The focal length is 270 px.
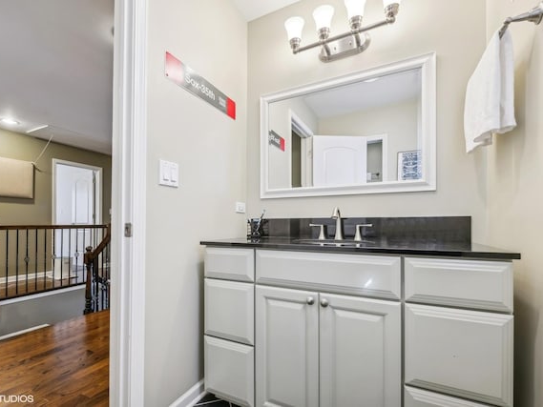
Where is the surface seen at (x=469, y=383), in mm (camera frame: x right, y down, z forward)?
(659, 600, 929)

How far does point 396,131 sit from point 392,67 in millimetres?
368

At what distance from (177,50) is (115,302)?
1244mm

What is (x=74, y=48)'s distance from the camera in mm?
2220

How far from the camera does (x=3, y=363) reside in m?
1.75

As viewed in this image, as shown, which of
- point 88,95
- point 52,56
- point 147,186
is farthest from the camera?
point 88,95

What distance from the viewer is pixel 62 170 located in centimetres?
506

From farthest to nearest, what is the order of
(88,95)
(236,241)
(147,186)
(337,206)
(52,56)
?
(88,95), (52,56), (337,206), (236,241), (147,186)

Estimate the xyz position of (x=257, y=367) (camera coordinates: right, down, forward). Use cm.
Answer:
(-7, 76, 125)

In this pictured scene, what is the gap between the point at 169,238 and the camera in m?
1.29

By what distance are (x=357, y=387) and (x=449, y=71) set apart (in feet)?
5.28

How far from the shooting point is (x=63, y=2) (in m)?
1.71

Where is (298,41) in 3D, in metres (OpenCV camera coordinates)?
(0.17, -1.04, 1.73)

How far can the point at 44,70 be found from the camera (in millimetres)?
2545

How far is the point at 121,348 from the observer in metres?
1.09

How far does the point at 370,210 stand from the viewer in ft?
5.36

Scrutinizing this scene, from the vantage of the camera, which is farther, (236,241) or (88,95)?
(88,95)

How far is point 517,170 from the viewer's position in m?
1.08

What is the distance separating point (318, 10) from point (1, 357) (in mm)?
3158

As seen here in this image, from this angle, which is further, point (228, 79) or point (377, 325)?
point (228, 79)

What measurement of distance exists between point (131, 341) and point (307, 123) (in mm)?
1593

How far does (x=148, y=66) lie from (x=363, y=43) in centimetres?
125
